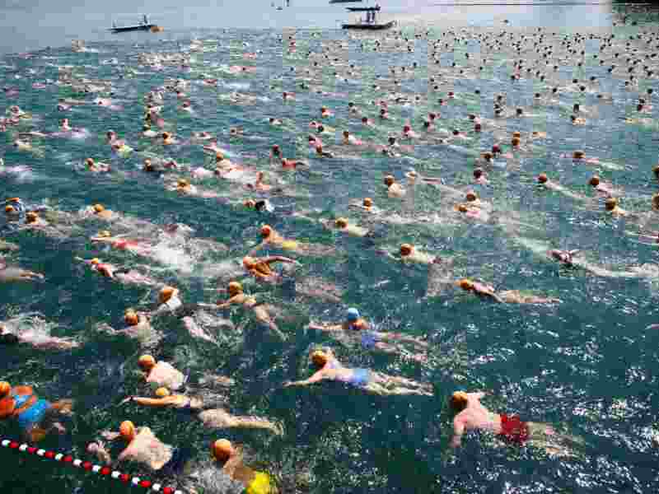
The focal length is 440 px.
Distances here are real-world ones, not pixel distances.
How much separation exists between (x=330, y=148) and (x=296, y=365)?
15818 mm

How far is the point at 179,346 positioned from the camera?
10.9 m

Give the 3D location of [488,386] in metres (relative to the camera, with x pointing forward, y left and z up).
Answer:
(9.66, -3.49, -3.07)

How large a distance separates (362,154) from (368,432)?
55.4 feet

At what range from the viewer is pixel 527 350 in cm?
1059

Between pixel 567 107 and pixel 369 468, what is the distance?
3083 cm

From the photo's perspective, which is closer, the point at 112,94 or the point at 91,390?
the point at 91,390

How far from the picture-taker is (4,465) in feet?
26.8

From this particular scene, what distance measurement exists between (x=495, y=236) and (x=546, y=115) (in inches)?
716

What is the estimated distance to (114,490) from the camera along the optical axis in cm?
772

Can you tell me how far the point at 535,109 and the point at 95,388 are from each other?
31.2m

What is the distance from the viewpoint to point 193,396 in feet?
31.2

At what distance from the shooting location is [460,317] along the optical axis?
11.7m

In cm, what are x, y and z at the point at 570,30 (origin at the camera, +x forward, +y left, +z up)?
(6745, -3707, 3324)

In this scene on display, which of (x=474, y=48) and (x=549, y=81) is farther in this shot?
(x=474, y=48)

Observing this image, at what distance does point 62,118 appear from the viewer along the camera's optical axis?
95.3ft

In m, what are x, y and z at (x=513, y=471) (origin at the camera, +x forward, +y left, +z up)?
(7.89, -3.31, -4.03)

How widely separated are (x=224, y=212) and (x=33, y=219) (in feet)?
22.2

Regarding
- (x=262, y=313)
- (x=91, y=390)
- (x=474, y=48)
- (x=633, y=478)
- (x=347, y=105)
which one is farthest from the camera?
(x=474, y=48)

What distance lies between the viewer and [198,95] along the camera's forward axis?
117 ft

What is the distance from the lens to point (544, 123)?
27.5 m

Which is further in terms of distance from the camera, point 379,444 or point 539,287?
point 539,287

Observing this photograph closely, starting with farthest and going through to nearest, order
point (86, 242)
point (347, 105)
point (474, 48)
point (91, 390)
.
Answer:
point (474, 48)
point (347, 105)
point (86, 242)
point (91, 390)
